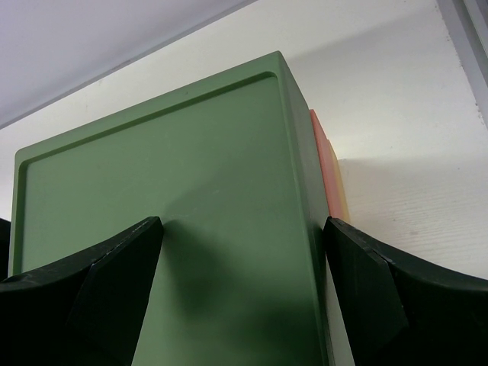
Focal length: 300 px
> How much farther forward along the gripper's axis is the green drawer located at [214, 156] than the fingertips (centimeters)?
2.3 cm
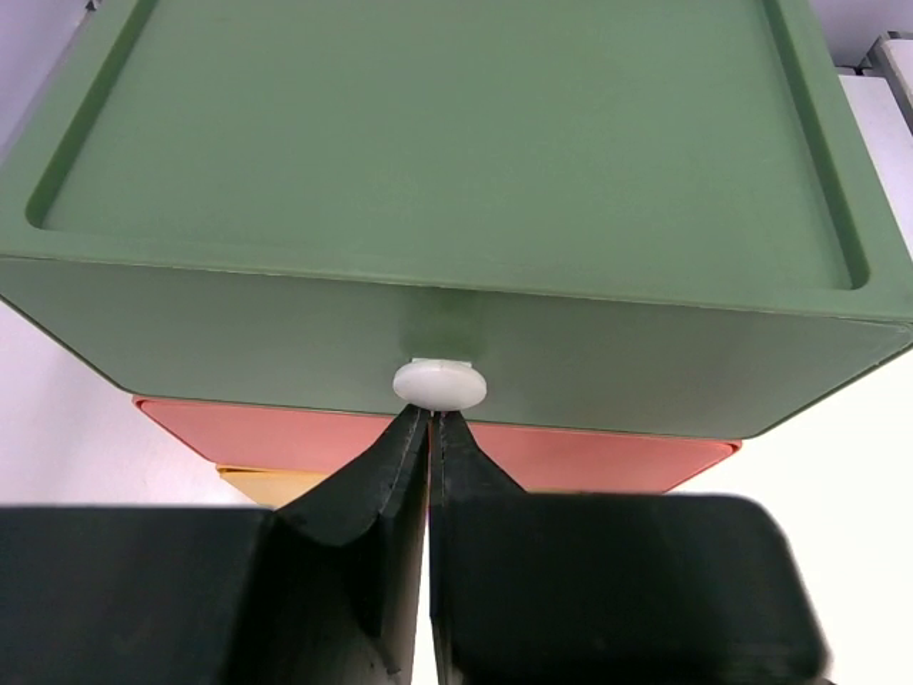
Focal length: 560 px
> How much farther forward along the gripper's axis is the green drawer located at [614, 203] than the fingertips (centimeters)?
1.4 cm
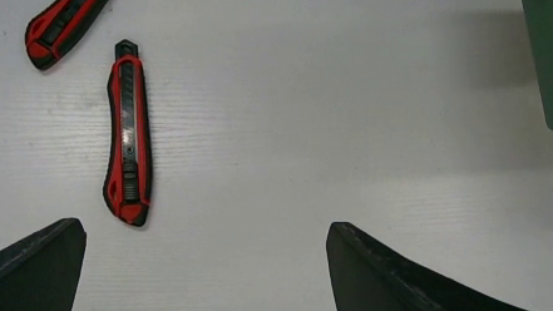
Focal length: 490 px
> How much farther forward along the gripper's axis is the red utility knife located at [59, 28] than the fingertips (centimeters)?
27.8 cm
